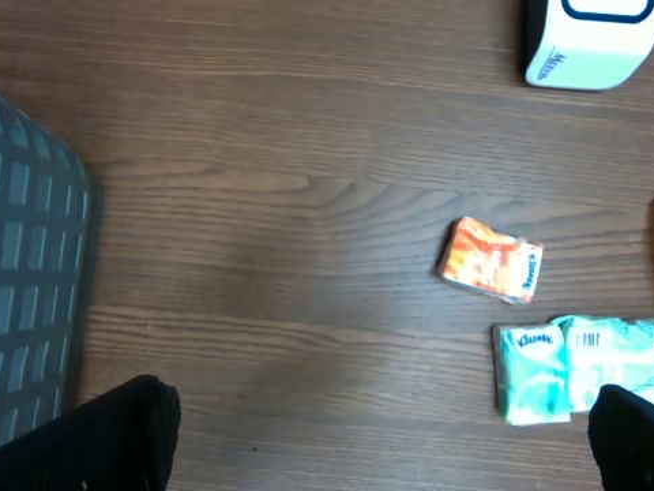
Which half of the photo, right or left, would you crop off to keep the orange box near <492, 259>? Left
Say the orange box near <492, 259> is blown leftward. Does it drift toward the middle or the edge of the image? The middle
